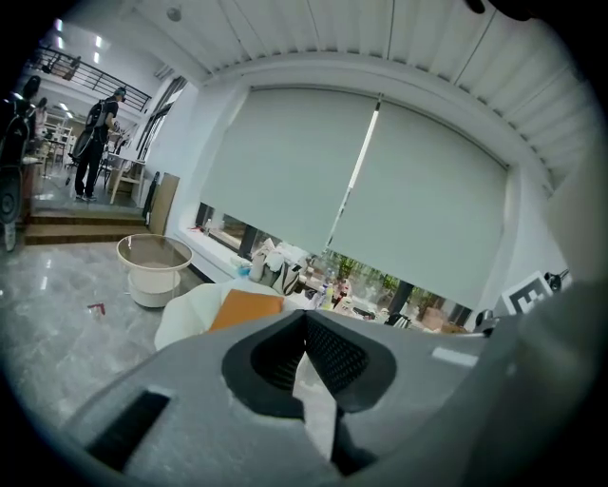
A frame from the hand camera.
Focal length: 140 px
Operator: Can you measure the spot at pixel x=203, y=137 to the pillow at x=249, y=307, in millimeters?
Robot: 2077mm
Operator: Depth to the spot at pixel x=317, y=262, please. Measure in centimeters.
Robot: 170.5cm
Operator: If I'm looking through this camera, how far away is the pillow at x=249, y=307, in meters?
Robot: 0.830m
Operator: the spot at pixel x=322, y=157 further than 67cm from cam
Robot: Yes
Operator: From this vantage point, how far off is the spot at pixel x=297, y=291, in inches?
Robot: 51.0in
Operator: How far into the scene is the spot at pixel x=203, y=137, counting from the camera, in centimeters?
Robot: 138.8cm
